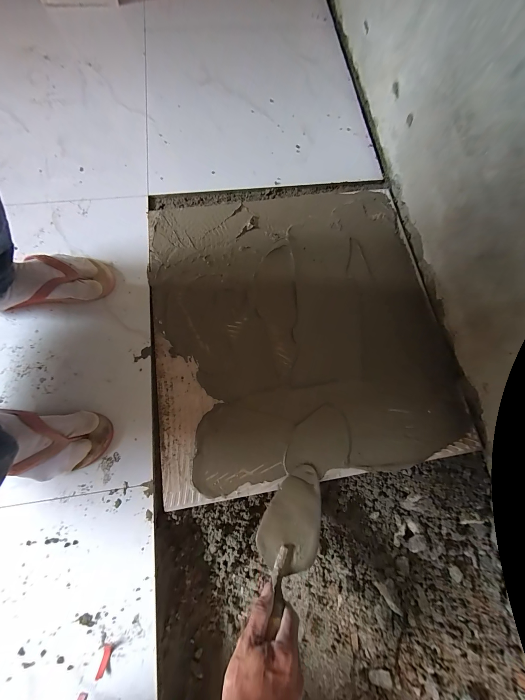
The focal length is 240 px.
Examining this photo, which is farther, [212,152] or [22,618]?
[212,152]

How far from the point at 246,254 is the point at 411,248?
38.3 centimetres

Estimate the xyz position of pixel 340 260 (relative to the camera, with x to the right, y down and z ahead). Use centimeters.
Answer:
(17.1, -19.5, 52.6)

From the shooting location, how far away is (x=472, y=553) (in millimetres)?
444

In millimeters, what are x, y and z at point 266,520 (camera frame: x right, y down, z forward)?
(6, 266, 378)

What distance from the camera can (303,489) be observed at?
40.0 centimetres

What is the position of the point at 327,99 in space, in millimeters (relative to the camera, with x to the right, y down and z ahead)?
(193, -744, 719)

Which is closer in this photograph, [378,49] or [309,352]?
[309,352]

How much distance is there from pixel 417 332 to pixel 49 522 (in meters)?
0.727

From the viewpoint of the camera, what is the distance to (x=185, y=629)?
389 millimetres

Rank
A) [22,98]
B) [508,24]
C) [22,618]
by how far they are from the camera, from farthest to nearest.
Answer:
[22,98] > [22,618] > [508,24]

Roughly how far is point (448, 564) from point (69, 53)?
155.4cm

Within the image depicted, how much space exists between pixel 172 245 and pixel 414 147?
554 millimetres

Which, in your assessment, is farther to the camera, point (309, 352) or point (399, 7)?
point (399, 7)

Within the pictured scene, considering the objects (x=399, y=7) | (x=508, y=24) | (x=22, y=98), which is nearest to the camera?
(x=508, y=24)

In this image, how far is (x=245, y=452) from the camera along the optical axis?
1.385 feet

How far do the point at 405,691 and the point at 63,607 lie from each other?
549 mm

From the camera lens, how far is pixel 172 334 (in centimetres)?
47.3

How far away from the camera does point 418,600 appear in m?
0.420

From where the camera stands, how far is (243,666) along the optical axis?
0.834ft

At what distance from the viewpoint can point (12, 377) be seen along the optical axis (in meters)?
0.442

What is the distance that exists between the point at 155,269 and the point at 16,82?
0.709 metres

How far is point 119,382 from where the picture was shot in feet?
1.459
